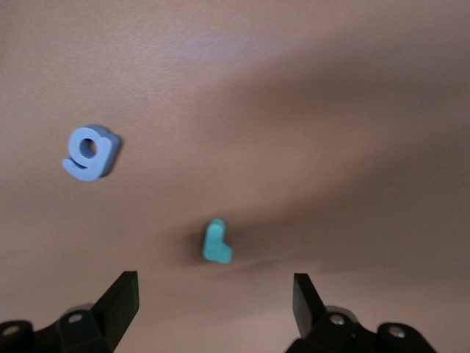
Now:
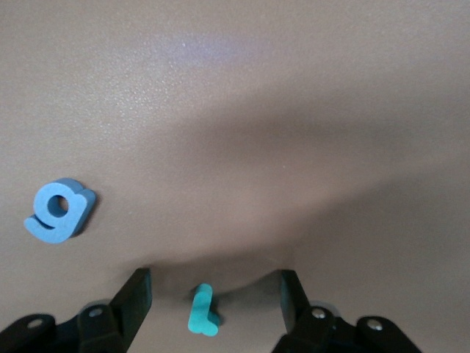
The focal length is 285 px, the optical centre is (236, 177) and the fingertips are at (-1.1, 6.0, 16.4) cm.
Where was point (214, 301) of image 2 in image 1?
[227, 236]
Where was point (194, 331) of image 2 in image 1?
[208, 258]
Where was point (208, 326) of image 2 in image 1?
[221, 256]
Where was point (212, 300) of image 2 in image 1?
[225, 234]
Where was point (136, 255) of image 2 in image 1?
[157, 194]
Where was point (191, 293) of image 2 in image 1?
[204, 227]
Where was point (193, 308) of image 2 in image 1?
[207, 238]
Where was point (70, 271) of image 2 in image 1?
[102, 206]
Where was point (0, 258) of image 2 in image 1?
[47, 194]
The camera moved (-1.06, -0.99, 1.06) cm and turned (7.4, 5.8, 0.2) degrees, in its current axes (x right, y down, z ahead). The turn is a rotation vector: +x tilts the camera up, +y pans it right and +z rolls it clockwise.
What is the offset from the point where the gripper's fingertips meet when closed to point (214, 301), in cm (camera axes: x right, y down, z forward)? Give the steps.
Match in image 1: (227, 236)
Lens distortion: small
With the camera's turn undone = (227, 236) rotated by (-7.4, -5.8, -0.2) degrees = (197, 276)
Disparity in y = 276 − 301 = -25 px
Pixels from centre = 276 − 177 = 99 px
Depth = (focal length × move down − pixels from centre × move ahead) / disparity = (285 × (-0.99) − 99 × 1.06) / (-25) = (-282.15 − 104.94) / (-25) = -387.09 / (-25) = 15.5 cm
Right of the camera = (x − centre x) × depth / focal length = (214 − 236) × 15.5 / 285 = -1.2 cm
Down from the camera = (y − centre y) × depth / focal length = (301 − 177) × 15.5 / 285 = 6.7 cm
From the fingertips = (right, down, depth) − fingertips = (-1.2, 6.7, 15.5) − (-1.1, 6.0, 16.4) = (-0.1, 0.7, -0.9) cm
Would the fingertips close on that exact spot? yes
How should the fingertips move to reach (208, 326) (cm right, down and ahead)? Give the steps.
Match in image 1: (221, 256)
Lens distortion: small
With the camera's turn undone = (221, 256) rotated by (-7.4, -5.8, -0.2) degrees = (191, 299)
Disparity in y = 299 − 326 = -27 px
Pixels from centre = 299 − 177 = 122 px
Depth = (focal length × move down − pixels from centre × move ahead) / disparity = (285 × (-0.99) − 122 × 1.06) / (-27) = (-282.15 − 129.32) / (-27) = -411.47 / (-27) = 15.2 cm
Right of the camera = (x − centre x) × depth / focal length = (208 − 236) × 15.2 / 285 = -1.5 cm
Down from the camera = (y − centre y) × depth / focal length = (326 − 177) × 15.2 / 285 = 7.9 cm
From the fingertips = (right, down, depth) − fingertips = (-1.5, 7.9, 15.2) − (-1.1, 6.0, 16.4) = (-0.4, 1.9, -1.2) cm
Would the fingertips close on that exact spot? no
